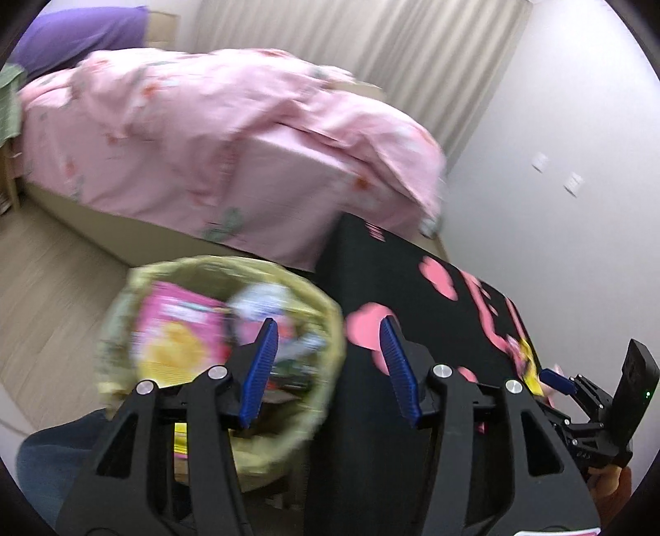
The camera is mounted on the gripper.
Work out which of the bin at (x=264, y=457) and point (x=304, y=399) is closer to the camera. bin at (x=264, y=457)
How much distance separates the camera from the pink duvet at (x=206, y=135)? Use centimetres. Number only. 34.1
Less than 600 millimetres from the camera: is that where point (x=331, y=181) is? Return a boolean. True
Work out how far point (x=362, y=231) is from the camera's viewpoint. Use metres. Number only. 0.394
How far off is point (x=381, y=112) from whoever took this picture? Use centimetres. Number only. 40.2
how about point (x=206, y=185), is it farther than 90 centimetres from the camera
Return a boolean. False
